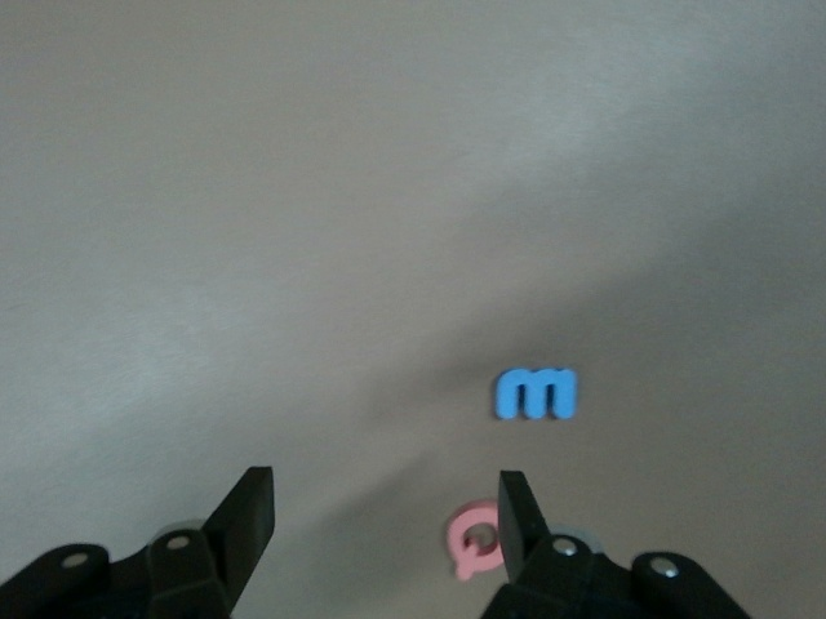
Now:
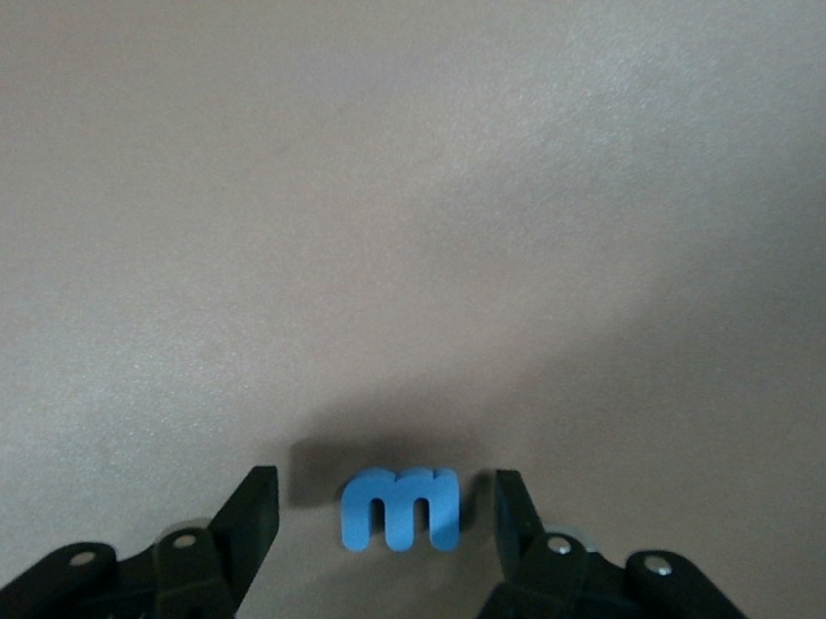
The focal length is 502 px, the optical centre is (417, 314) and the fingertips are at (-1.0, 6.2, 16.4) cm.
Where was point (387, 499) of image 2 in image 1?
[529, 384]
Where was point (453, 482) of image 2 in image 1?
[570, 374]
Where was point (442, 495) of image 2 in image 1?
[564, 382]
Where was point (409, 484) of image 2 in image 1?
[543, 375]
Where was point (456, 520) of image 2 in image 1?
[572, 398]
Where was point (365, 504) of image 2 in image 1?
[514, 389]
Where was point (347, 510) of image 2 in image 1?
[503, 392]
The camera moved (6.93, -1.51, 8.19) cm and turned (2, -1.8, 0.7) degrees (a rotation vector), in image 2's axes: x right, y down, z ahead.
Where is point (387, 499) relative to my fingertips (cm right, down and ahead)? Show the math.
In image 1: (529, 384)
Lens distortion: small
Corrected for the turn = (529, 384) rotated by (-2, 1.8, -0.7) degrees = (547, 401)
Disparity in x = 547 − 387 = 160 px
Pixels from centre = 547 − 417 = 130 px
Depth = (focal length × move right − pixels from centre × move ahead) ÷ disparity = (502 × 6.93 − 130 × 8.19) ÷ 160 = (3478.86 − 1064.7) ÷ 160 = 2414.16 ÷ 160 = 15.1 cm
Right of the camera = (x − centre x) × depth ÷ focal length = (387 − 417) × 15.1 ÷ 502 = -0.9 cm
Down from the camera = (y − centre y) × depth ÷ focal length = (499 − 314) × 15.1 ÷ 502 = 5.6 cm
Offset = (right, down, depth) − fingertips = (-0.9, 5.6, 15.1) − (-1.0, 6.2, 16.4) = (0.1, -0.6, -1.3) cm
If I closed now, would that point be between the fingertips? yes
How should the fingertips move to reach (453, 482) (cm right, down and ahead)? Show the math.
In image 1: (570, 374)
Lens distortion: small
Corrected for the turn = (570, 374) rotated by (-2, 1.8, -0.7) degrees = (589, 391)
Disparity in x = 589 − 453 = 136 px
Pixels from centre = 589 − 417 = 172 px
Depth = (focal length × move right − pixels from centre × move ahead) ÷ disparity = (502 × 6.93 − 172 × 8.19) ÷ 136 = (3478.86 − 1408.68) ÷ 136 = 2070.18 ÷ 136 = 15.2 cm
Right of the camera = (x − centre x) × depth ÷ focal length = (453 − 417) × 15.2 ÷ 502 = 1.1 cm
Down from the camera = (y − centre y) × depth ÷ focal length = (482 − 314) × 15.2 ÷ 502 = 5.1 cm
Offset = (right, down, depth) − fingertips = (1.1, 5.1, 15.2) − (-1.0, 6.2, 16.4) = (2.1, -1.1, -1.2) cm
If I closed now, would that point be between the fingertips? maybe
